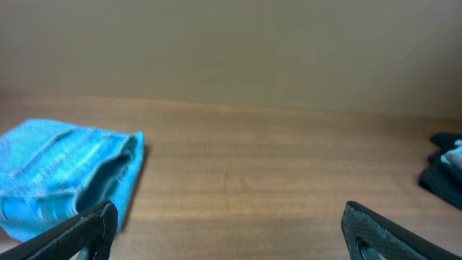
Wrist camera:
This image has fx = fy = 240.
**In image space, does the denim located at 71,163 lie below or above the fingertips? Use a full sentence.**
The denim located at 71,163 appears above the fingertips in the photo.

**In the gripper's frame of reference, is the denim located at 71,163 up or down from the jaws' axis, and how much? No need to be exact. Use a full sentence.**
The up/down offset of the denim located at 71,163 from the tool axis, in gripper coordinates, is 5 inches down.

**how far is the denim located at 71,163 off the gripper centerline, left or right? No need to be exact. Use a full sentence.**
The horizontal offset in the image from the tool tip to the denim located at 71,163 is 9 inches left.

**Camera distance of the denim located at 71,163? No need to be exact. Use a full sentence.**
The camera sees the denim located at 71,163 at a depth of 14 inches.

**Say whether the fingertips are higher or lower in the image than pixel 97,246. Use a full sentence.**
The fingertips are higher in the image.

